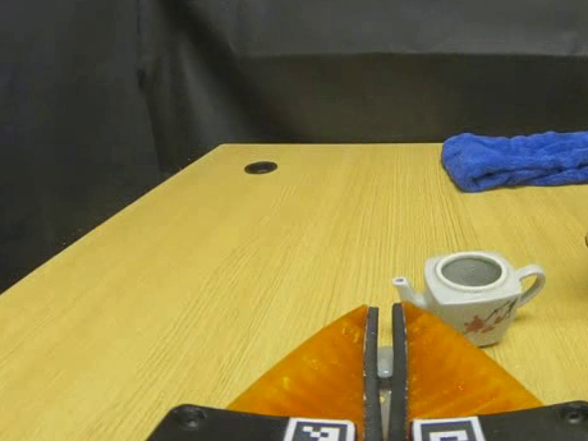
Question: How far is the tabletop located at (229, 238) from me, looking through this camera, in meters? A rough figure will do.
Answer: 0.44 meters.

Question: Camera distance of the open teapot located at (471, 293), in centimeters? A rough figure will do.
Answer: 22 centimeters.

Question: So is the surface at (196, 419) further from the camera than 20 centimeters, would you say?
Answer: No.

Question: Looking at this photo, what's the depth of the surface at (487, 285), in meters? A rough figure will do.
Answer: 0.23 meters.

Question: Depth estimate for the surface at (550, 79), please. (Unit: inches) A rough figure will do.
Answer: 22 inches.

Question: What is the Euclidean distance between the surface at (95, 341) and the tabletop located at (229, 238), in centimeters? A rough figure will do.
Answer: 20 centimeters.

